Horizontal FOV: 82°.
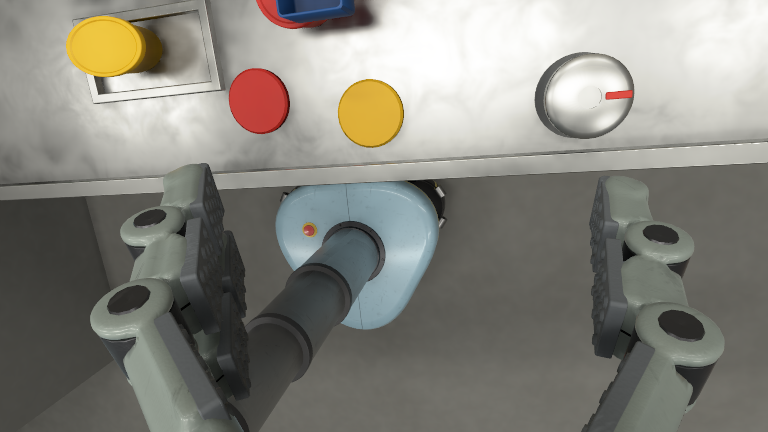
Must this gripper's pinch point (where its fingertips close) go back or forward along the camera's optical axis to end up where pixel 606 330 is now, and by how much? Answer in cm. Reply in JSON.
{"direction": "back", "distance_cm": 4.7}

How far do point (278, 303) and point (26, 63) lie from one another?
570 mm

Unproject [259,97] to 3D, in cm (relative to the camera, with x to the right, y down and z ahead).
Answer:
(-17.3, -16.5, 61.9)

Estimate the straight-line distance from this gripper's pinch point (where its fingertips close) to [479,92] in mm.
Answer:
462

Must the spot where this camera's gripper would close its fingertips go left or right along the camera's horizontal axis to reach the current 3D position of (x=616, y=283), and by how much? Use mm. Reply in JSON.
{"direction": "right", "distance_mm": 44}

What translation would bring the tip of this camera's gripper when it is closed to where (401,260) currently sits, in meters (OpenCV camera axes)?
(0.044, 0.132, 1.160)

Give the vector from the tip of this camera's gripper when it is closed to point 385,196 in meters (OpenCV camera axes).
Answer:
(-0.003, -0.054, 1.116)

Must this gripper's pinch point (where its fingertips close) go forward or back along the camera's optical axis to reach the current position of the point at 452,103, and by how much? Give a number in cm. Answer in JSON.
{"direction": "forward", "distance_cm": 43.0}

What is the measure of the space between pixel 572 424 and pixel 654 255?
179.9 cm

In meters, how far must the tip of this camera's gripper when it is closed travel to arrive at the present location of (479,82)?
0.463

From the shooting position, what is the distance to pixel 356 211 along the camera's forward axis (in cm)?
129.4

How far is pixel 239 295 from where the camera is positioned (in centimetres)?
14.0

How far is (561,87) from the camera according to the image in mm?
481

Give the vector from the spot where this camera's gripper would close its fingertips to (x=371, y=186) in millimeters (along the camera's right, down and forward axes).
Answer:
(-43, -82, 1120)

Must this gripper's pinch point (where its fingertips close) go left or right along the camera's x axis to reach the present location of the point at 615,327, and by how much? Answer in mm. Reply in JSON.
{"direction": "right", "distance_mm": 44}

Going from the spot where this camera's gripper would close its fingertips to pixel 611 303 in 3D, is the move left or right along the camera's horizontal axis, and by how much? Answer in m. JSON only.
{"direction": "right", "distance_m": 0.041}

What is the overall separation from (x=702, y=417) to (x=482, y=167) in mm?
1530

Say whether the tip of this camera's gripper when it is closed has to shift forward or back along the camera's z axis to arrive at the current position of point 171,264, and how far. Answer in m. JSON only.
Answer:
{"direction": "back", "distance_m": 0.050}

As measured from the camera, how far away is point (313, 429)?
1.889 metres

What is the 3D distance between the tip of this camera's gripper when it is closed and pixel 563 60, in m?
0.449
